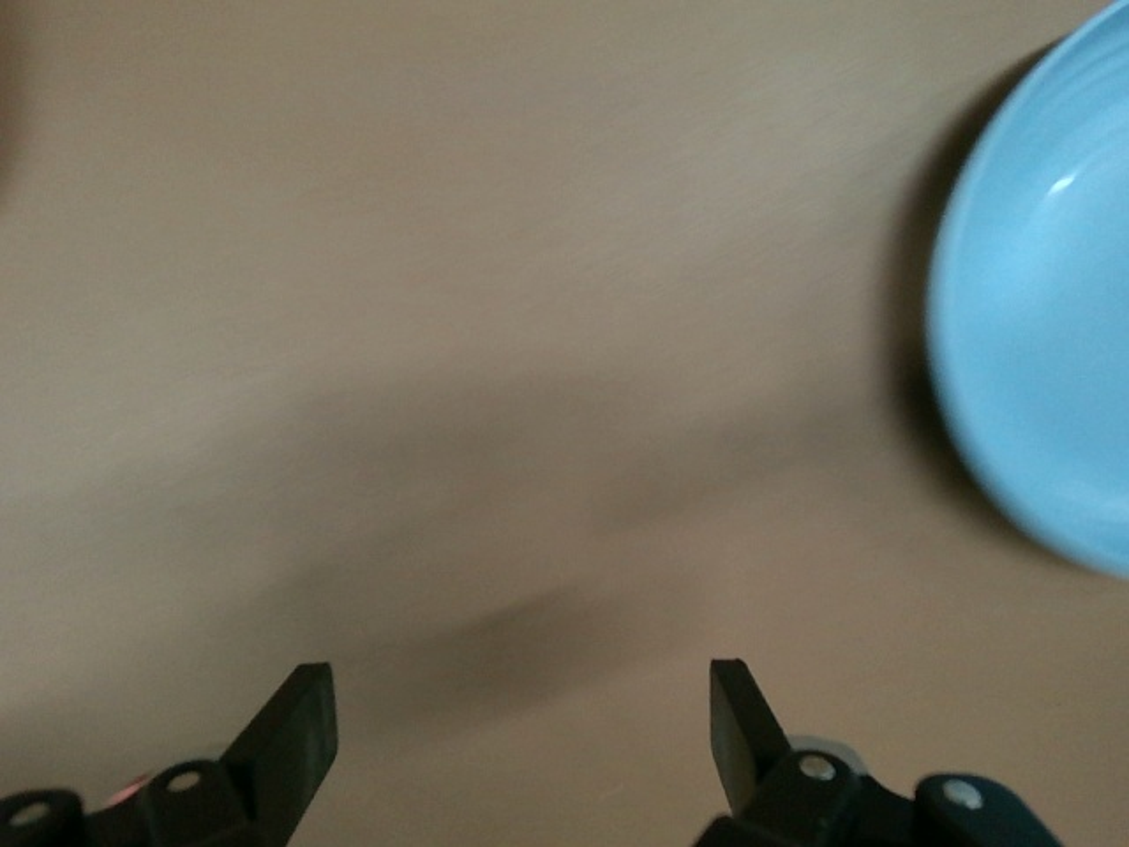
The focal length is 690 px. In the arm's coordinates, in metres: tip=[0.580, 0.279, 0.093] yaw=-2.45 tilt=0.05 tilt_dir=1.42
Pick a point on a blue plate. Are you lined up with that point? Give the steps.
Blue plate: pixel (1029, 286)
Going straight down, the gripper lands at: (547, 544)
Error right in the image ~ 0.169 m
Error up in the image ~ 0.095 m
Image right, in the arm's axes = (cos(yaw), sin(yaw)) = (cos(-2.45), sin(-2.45)) = (-0.770, -0.638)
Image up, in the arm's axes = (-sin(yaw), cos(yaw)) = (0.638, -0.770)
Move = error right * image right + error up * image up = 0.169 * (-0.770, -0.638) + 0.095 * (0.638, -0.770) = (-0.070, -0.181) m
Target = tip + move = (0.580, 0.279) + (-0.070, -0.181) = (0.510, 0.098) m
Length of the move = sqrt((-0.070)**2 + (-0.181)**2) = 0.194 m
Lined up (within 0.02 m)? 0.194 >= 0.02, so no
